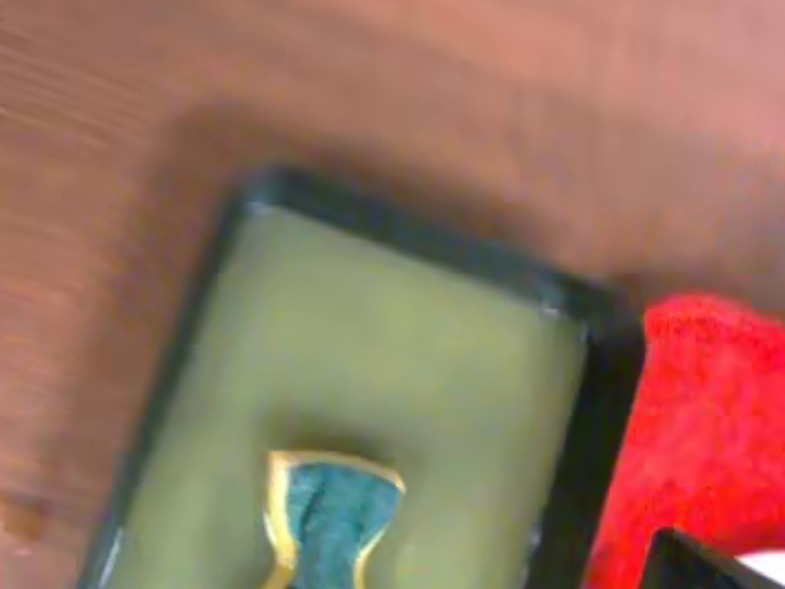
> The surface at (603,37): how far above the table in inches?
Its height is 0.0 inches.
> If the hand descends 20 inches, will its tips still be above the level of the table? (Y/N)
N
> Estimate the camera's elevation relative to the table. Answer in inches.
It's 12.7 inches up.
